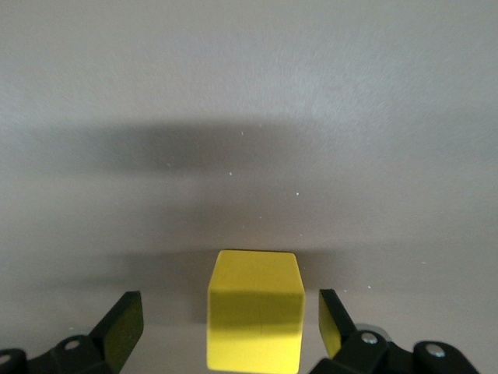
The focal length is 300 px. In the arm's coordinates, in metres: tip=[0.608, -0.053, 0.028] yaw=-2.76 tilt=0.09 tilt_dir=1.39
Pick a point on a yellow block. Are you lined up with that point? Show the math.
Yellow block: pixel (255, 308)
Going straight down, the gripper lands at: (231, 297)
Error right in the picture ≈ 0.014 m
Error up in the picture ≈ 0.000 m
Picture right, in the arm's axes = (cos(yaw), sin(yaw)) = (cos(-2.76), sin(-2.76)) = (-0.928, -0.372)
Picture up, in the arm's axes = (-sin(yaw), cos(yaw)) = (0.372, -0.928)
Move = error right × picture right + error up × picture up = 0.014 × (-0.928, -0.372) + 0.000 × (0.372, -0.928) = (-0.013, -0.005) m
Goal = tip + move = (0.608, -0.053) + (-0.013, -0.005) = (0.595, -0.058) m
Length of the move = √((-0.013)² + (-0.005)²) = 0.014 m
Lined up (within 0.02 m)? 0.014 < 0.02, so yes
